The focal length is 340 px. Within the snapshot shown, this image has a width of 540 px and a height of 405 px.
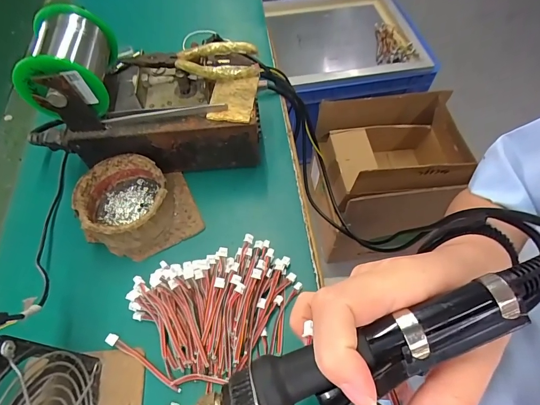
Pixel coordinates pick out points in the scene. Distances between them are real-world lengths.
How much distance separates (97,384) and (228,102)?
0.27 metres

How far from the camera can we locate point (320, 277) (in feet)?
1.04

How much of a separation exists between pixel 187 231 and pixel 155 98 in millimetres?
135

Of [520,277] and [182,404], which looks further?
[182,404]

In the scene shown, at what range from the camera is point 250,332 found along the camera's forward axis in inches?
11.11

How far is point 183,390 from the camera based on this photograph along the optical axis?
0.872ft

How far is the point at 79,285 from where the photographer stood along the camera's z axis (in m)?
0.32

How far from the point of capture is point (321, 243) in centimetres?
112.0

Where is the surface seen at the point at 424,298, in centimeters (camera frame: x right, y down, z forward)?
(6.3, 3.9, 13.9)

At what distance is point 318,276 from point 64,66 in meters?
0.28

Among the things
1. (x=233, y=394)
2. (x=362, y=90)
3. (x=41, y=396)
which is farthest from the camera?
(x=362, y=90)

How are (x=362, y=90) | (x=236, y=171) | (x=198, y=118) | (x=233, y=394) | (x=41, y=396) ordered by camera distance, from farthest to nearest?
(x=362, y=90)
(x=236, y=171)
(x=198, y=118)
(x=41, y=396)
(x=233, y=394)

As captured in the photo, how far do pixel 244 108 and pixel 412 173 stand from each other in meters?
0.61

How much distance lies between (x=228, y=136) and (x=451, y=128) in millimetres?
780

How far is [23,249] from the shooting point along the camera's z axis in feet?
1.11

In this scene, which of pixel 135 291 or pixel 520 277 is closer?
pixel 520 277

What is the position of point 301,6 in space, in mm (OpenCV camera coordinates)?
(107, -672, 1166)

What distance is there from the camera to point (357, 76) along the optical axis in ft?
3.27

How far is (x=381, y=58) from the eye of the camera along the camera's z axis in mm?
1044

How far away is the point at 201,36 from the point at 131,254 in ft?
1.19

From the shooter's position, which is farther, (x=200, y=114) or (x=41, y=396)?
(x=200, y=114)

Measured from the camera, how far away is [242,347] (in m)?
0.28

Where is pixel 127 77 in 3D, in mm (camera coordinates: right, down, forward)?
(-144, -126, 344)
